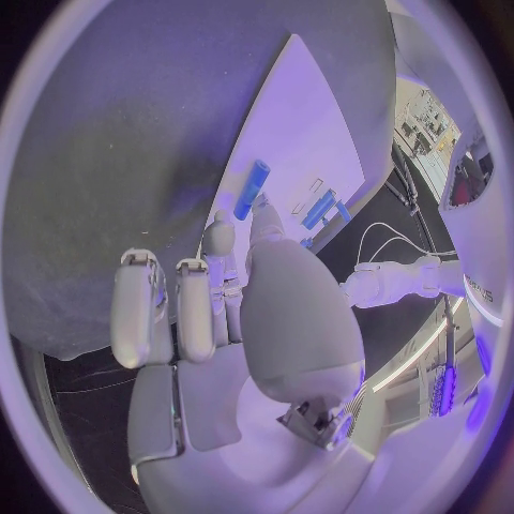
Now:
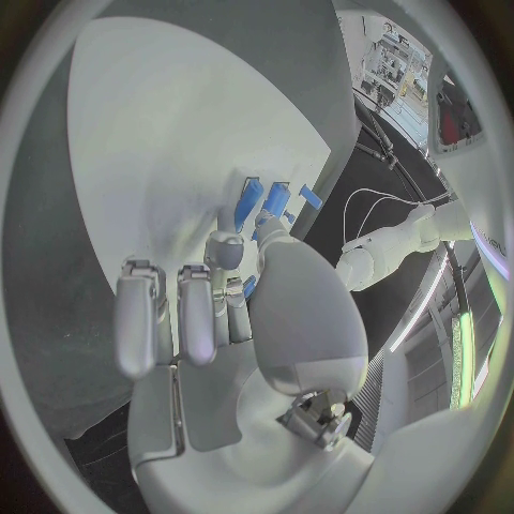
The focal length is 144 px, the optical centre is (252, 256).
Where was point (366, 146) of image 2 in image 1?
[394, 187]
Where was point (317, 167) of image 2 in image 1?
[352, 189]
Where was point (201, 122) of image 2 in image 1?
[312, 134]
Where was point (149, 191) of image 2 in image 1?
[274, 156]
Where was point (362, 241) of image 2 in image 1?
[372, 266]
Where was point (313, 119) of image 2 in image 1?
[361, 153]
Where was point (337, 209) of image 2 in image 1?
[356, 233]
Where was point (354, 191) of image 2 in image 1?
[375, 222]
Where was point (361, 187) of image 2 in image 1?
[381, 222]
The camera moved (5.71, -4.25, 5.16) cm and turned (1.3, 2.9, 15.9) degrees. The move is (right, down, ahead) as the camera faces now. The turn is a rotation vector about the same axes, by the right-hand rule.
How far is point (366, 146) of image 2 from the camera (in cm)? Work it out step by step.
Same point in image 1: (394, 187)
Lens distortion: too large to triangulate
Depth by eye ~ 48.0 cm
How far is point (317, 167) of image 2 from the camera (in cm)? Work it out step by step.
Same point in image 1: (352, 189)
Lens distortion: too large to triangulate
Depth by eye ~ 26.4 cm
